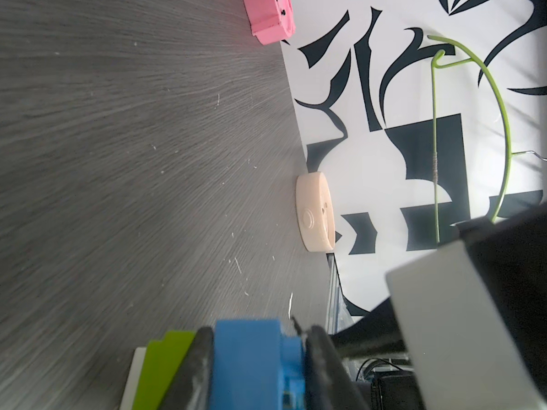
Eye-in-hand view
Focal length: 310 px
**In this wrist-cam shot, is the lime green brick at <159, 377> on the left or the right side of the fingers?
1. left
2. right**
1

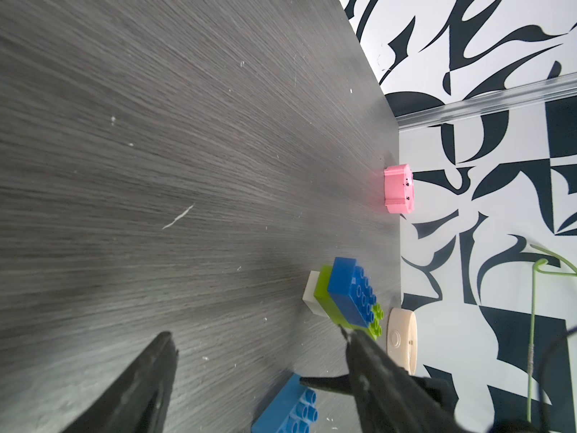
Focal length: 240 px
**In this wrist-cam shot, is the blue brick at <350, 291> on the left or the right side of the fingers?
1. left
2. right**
2

